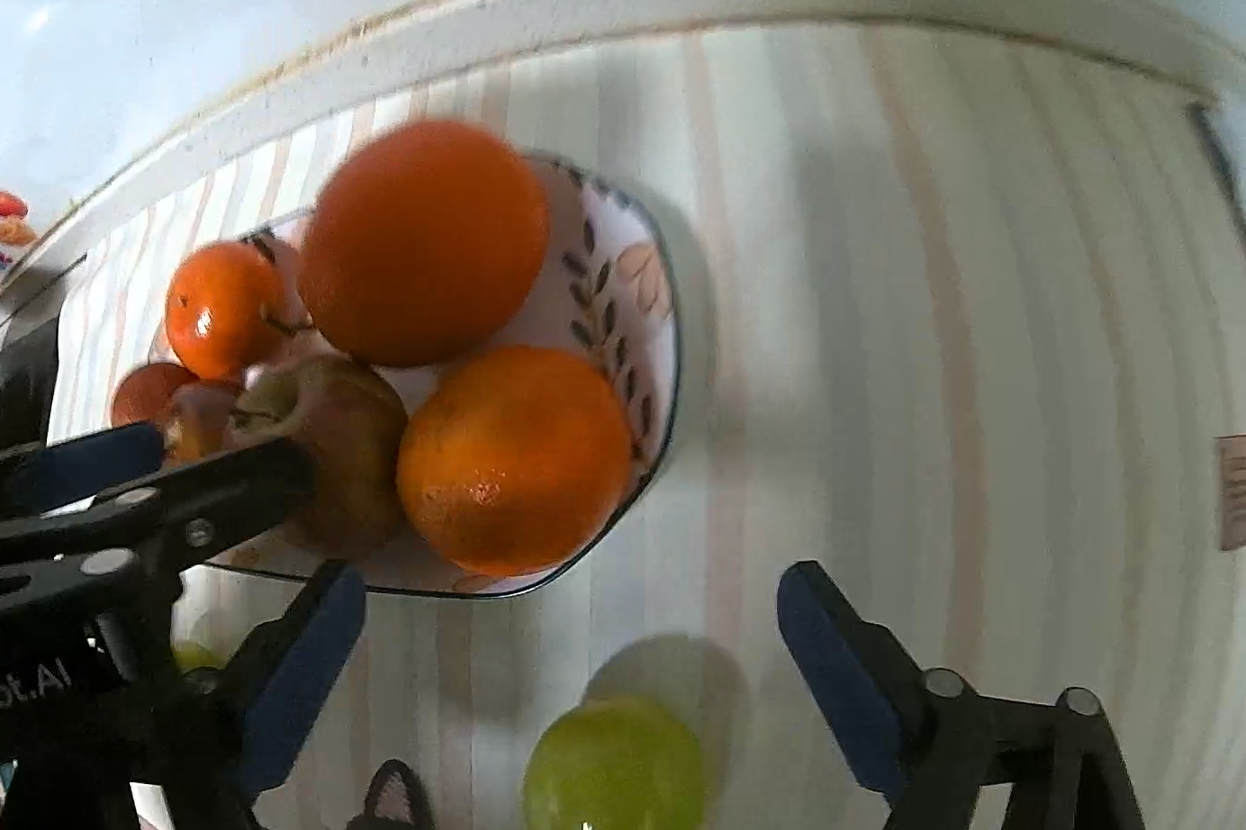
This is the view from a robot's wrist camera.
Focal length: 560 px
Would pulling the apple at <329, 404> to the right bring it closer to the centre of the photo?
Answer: yes
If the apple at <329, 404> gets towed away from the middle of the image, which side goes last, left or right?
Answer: right
